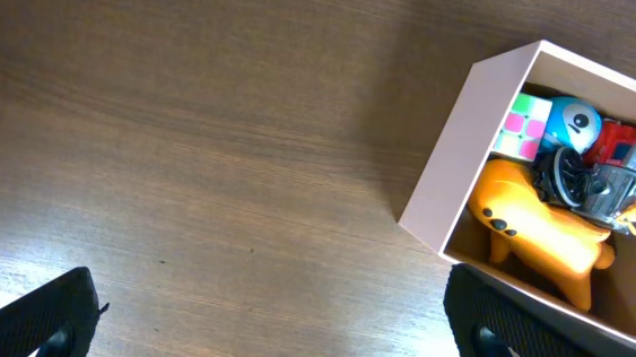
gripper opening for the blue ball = 4.5 centimetres.
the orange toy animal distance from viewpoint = 32.2 centimetres.
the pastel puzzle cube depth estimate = 32.9 centimetres.
